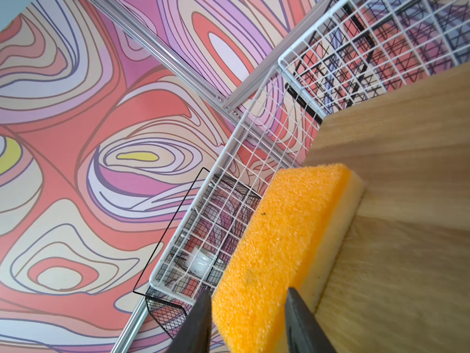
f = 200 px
Query: How far in the gripper's pointing direction does the orange-and-pale-yellow foam sponge at (x=285, y=253) lie beyond the fingertips? Report lengths in metres. No need to be exact. Leave out the unit.
Result: 0.03
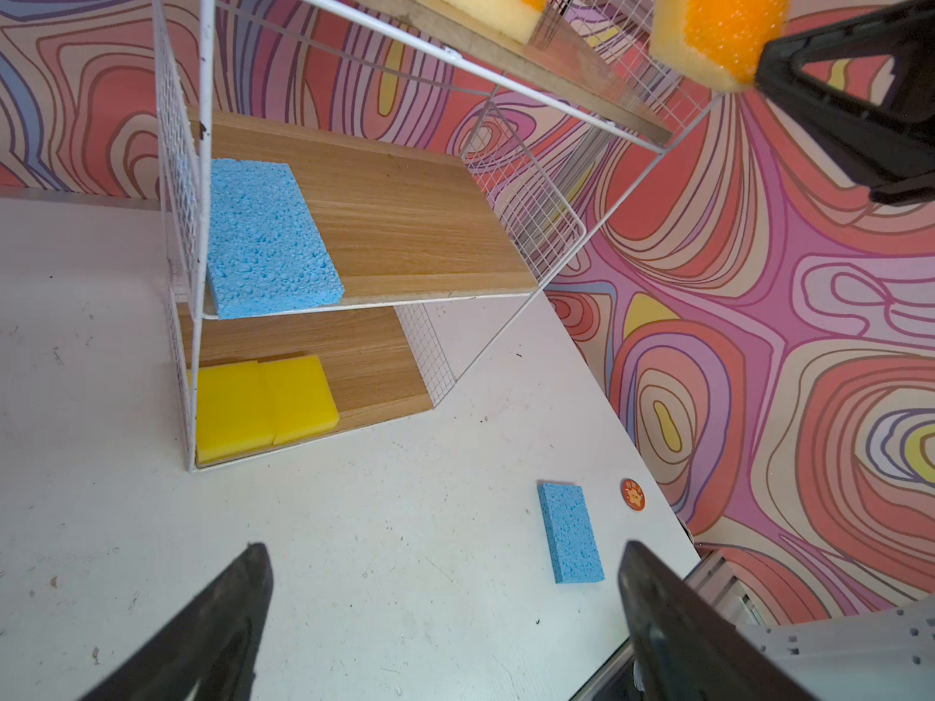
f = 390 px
Query: How far in the gripper's pointing direction does the blue sponge at (x=272, y=271) lie beyond the fingertips? Report lengths in metres. No need to be exact. Leave out the unit.
Result: 0.18
